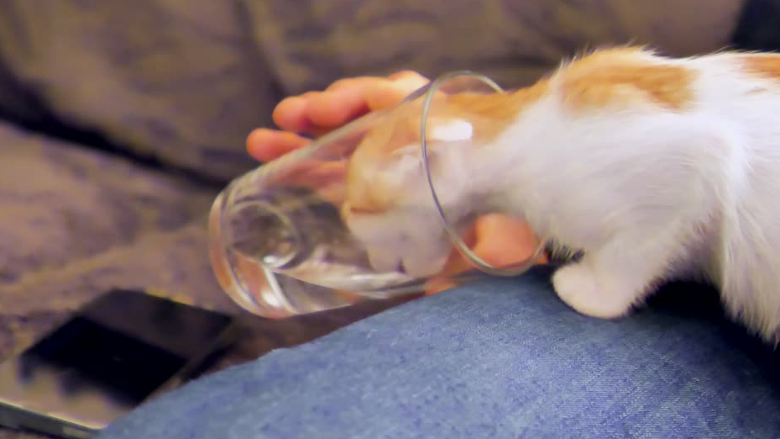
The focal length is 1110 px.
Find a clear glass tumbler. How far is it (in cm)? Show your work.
Position in the image: (318, 243)
Edges: (212, 250), (515, 220)
Apparent span = sqrt((515 - 212)^2 + (250 - 220)^2) = 304 px
Real span: about 12.7 cm
Depth = focal length * real span / apparent span = 1110 * 12.7 / 304 = 46.4 cm
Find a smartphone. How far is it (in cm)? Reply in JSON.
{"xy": [102, 365], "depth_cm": 47.0}
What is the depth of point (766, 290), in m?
0.412
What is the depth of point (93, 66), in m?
0.628
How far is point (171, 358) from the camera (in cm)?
48.3
